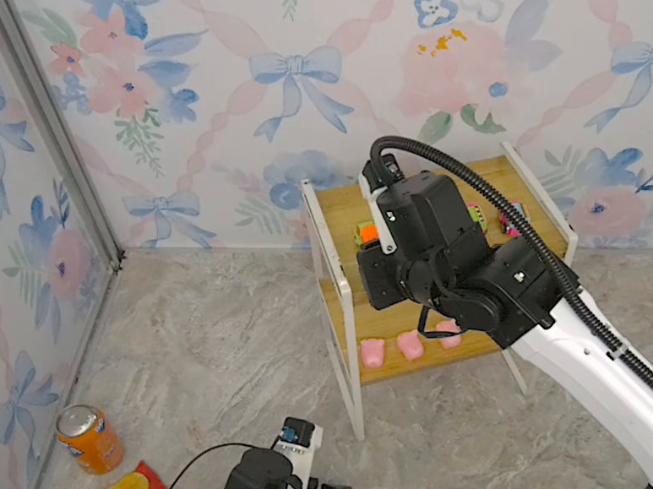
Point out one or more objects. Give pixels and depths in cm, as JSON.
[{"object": "orange soda can", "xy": [89, 434], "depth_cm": 86.7}]
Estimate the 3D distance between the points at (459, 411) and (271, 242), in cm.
50.1
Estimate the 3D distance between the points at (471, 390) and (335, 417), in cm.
22.7
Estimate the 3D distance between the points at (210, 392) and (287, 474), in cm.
41.5
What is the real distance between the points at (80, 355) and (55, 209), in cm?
26.1
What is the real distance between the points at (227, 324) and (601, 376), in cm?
76.8
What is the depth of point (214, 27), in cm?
93.0
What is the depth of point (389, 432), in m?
0.988
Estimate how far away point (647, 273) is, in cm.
119.5
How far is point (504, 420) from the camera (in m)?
0.999
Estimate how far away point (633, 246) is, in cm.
126.0
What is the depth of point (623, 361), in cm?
49.2
